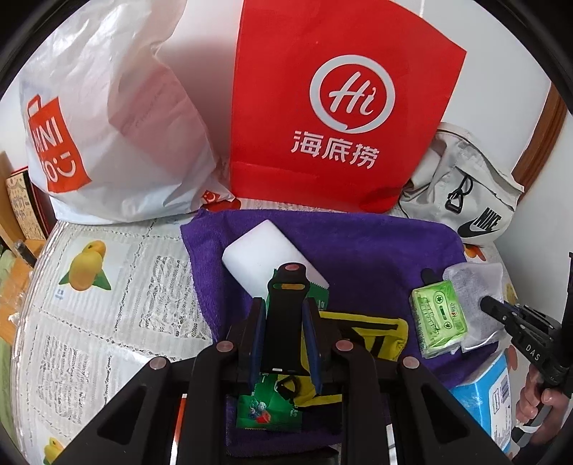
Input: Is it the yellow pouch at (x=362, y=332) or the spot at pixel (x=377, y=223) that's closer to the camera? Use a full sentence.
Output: Comparing the yellow pouch at (x=362, y=332) with the spot at pixel (x=377, y=223), the nearer to the camera is the yellow pouch at (x=362, y=332).
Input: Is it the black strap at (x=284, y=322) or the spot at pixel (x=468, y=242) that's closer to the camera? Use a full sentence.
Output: Comparing the black strap at (x=284, y=322) with the spot at pixel (x=468, y=242), the nearer to the camera is the black strap at (x=284, y=322).
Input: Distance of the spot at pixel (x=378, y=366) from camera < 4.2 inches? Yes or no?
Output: yes
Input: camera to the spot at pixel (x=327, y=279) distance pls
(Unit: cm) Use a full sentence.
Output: The camera sees the spot at pixel (x=327, y=279) at a depth of 21.9 centimetres.
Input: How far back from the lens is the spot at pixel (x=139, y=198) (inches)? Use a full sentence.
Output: In camera coordinates, the spot at pixel (x=139, y=198) has a depth of 7.1 inches.
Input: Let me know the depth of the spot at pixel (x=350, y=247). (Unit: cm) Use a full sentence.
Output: The camera sees the spot at pixel (x=350, y=247) at a depth of 24.7 centimetres.
